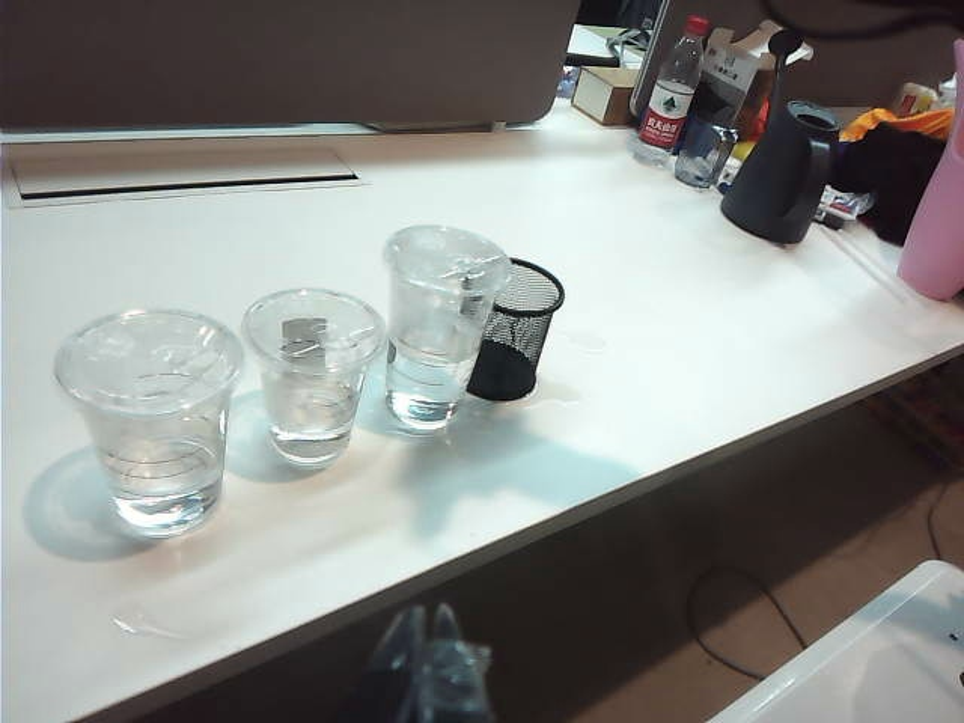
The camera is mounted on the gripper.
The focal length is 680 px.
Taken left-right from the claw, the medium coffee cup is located 17.7 cm left.
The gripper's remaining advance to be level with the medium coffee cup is 24.1 cm.
